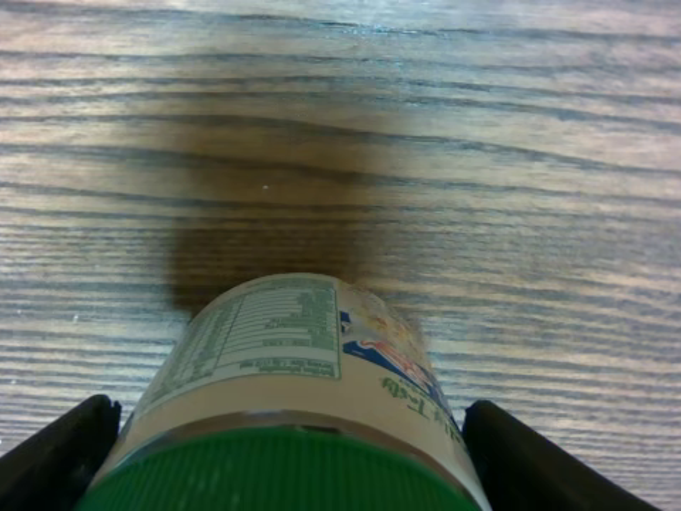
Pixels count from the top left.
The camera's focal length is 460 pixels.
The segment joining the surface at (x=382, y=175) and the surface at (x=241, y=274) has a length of 4.2 cm.
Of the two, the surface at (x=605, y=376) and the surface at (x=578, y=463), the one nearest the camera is the surface at (x=578, y=463).
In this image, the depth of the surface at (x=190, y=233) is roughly 11.1 cm.
